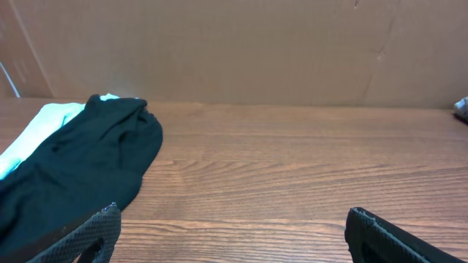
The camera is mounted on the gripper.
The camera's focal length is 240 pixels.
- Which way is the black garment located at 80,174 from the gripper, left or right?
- Left
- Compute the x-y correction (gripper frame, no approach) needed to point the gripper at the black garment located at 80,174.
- 21.2 centimeters left; 12.3 centimeters down
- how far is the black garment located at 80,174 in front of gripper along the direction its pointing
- 19.5 centimeters
